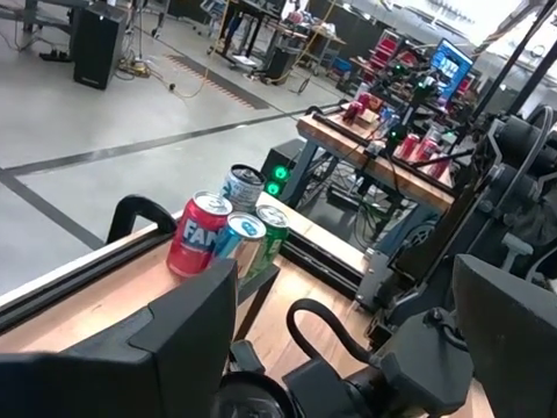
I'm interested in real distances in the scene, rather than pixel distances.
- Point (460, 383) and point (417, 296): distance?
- Roughly 0.122 m.
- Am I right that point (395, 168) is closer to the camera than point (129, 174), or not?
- yes
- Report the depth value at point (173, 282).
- About 0.549 m.
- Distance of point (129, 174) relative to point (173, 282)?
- ~2.077 m
